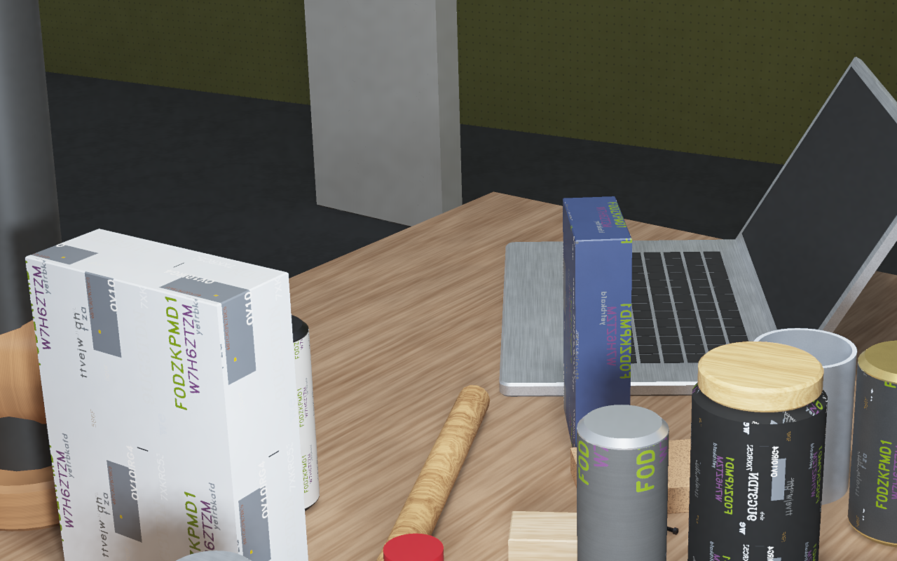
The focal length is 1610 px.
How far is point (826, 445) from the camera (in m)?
1.09
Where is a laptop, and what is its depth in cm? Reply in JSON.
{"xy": [742, 278], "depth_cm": 148.1}
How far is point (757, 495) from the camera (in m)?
0.94
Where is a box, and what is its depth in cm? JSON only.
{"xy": [596, 307], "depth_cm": 112.6}
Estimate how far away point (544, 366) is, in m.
1.31
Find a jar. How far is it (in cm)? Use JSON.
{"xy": [757, 454], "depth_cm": 93.3}
